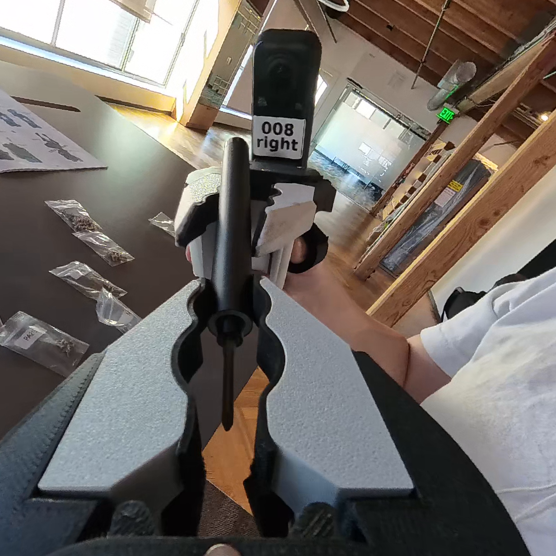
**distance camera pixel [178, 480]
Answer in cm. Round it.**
7 cm

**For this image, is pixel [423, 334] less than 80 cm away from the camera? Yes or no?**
Yes

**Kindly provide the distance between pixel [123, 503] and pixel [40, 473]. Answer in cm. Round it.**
2 cm

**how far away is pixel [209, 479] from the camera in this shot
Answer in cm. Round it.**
140 cm

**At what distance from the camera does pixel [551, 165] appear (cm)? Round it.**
232 cm

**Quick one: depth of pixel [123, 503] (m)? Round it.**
0.06 m

